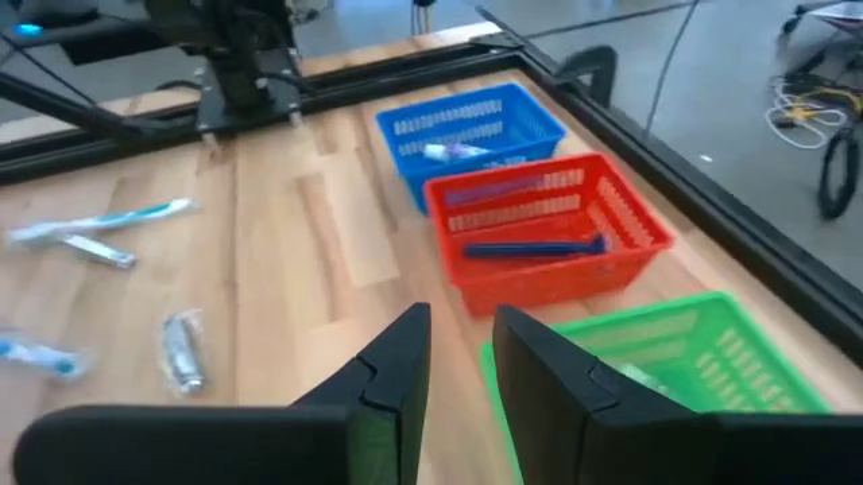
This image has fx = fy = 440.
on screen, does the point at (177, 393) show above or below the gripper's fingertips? below
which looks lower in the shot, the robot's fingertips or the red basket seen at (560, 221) the robot's fingertips
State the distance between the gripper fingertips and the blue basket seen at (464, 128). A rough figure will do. 389 mm
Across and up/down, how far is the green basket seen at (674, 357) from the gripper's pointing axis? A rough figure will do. right 149 mm, then down 111 mm
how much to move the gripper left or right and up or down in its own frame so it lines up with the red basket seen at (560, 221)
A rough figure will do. right 104 mm, then down 59 mm
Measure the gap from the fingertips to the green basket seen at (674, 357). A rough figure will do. 234 mm
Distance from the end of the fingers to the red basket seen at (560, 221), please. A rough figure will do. 295 mm
